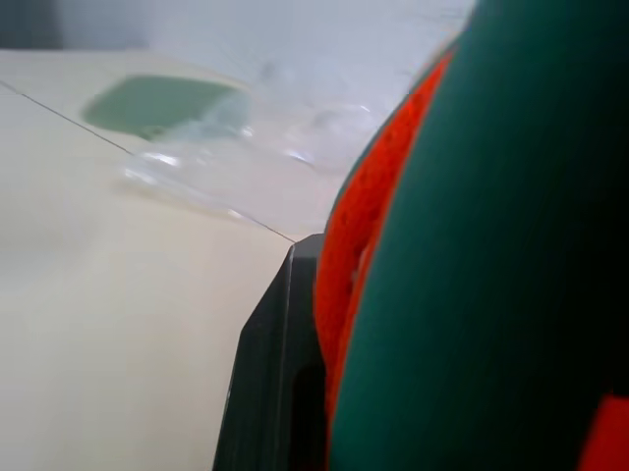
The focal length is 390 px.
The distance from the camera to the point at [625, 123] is two inches.
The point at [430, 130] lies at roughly three inches from the camera.
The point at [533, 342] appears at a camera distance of two inches.
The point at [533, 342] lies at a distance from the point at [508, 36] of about two inches.
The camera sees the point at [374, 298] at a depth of three inches.
